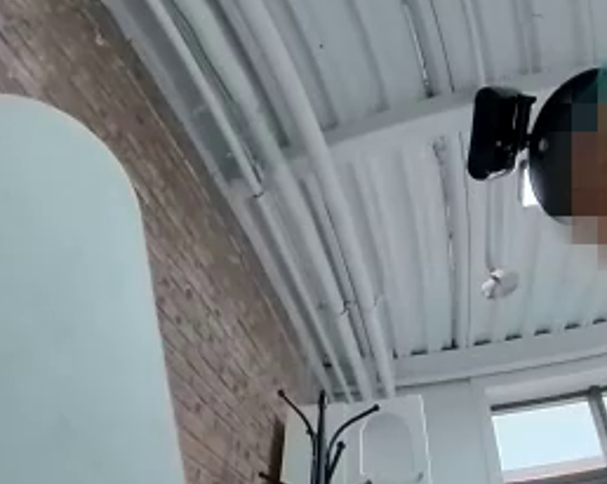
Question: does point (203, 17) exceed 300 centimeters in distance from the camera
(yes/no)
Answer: no

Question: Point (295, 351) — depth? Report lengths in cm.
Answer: approx. 192.3 centimeters

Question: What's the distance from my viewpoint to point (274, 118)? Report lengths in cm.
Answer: approx. 170.8 centimeters

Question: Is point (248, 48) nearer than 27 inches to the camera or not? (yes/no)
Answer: no

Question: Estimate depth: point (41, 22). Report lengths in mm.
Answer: approx. 708 millimeters

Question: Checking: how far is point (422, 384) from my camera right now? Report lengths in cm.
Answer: approx. 261.6 centimeters

